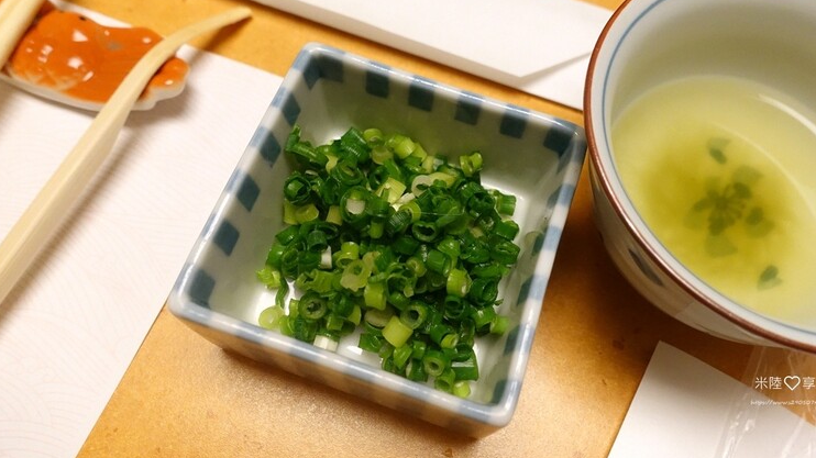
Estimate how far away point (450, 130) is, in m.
0.145
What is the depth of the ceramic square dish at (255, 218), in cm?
16.5
